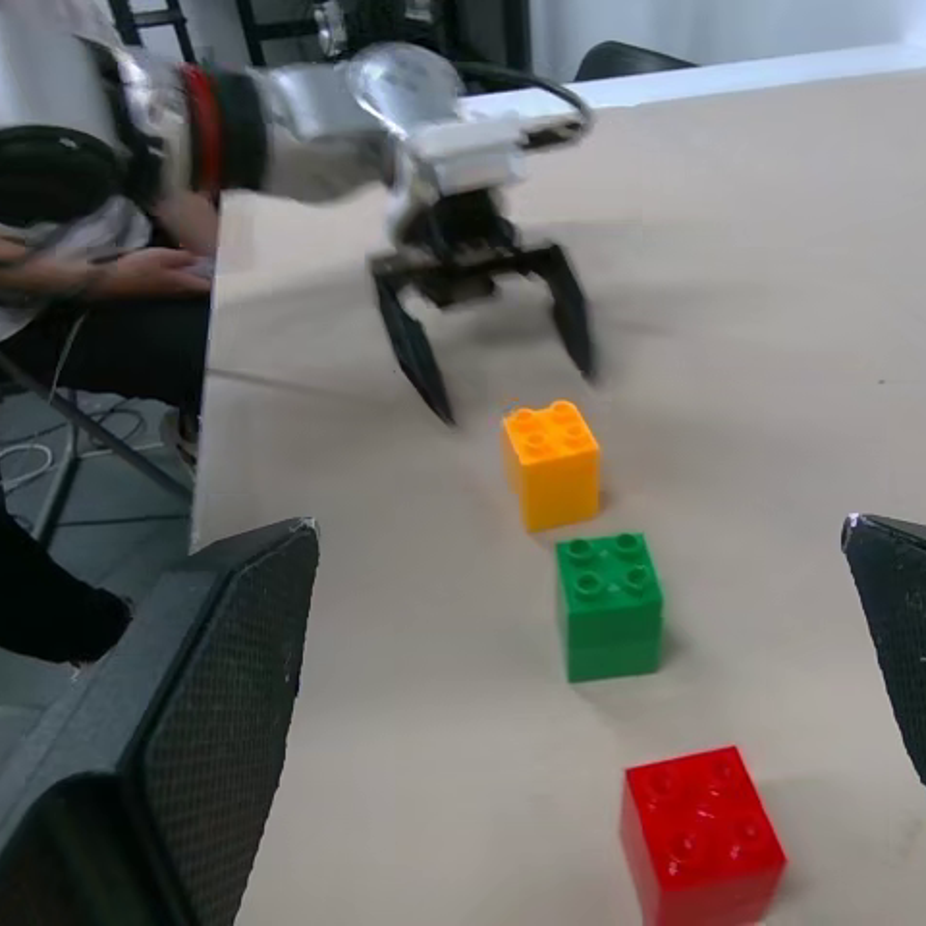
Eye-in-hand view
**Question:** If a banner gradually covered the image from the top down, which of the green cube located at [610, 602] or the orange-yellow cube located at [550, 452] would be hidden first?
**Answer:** The orange-yellow cube.

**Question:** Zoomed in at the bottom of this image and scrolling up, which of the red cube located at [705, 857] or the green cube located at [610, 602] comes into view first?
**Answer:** The red cube.

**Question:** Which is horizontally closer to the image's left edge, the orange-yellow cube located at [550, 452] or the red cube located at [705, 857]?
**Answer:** The orange-yellow cube.

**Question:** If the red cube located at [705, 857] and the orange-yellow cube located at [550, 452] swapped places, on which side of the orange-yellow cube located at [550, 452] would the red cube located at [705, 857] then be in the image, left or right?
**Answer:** Left.

